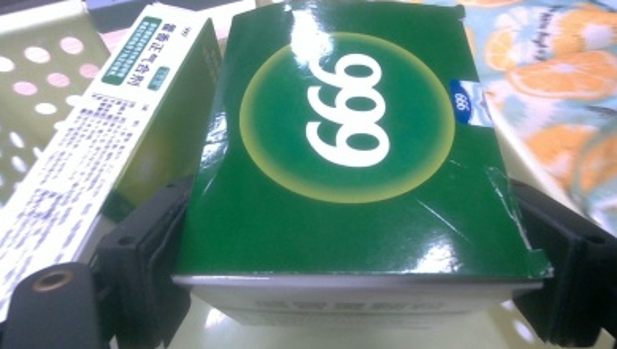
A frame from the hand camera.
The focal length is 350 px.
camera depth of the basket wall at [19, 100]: 7 in
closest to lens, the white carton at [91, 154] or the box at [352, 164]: the box
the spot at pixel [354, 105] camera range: 3 in
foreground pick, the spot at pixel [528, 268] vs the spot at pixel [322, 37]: the spot at pixel [528, 268]
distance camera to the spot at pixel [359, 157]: 3 in
